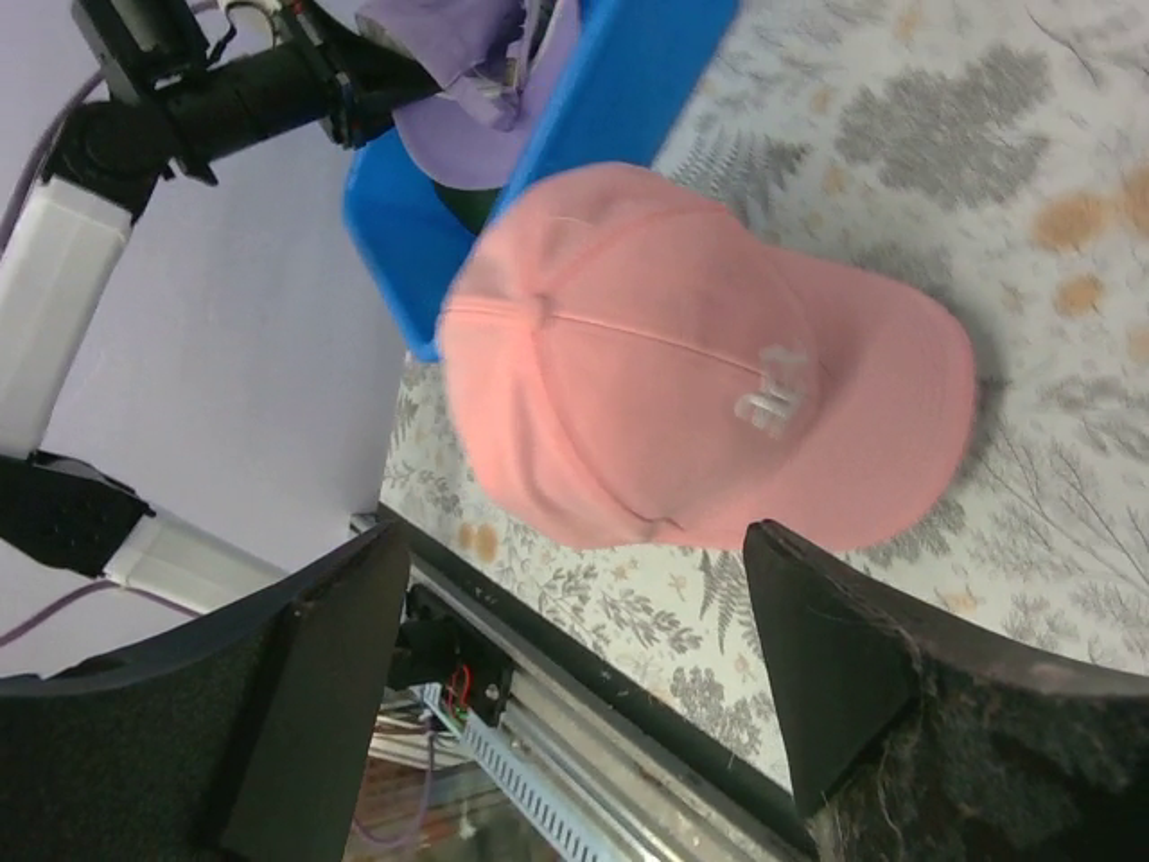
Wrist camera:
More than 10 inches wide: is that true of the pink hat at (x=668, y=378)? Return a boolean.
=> false
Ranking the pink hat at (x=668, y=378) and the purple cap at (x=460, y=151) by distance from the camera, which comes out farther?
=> the purple cap
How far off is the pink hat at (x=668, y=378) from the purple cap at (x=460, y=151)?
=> 387 millimetres
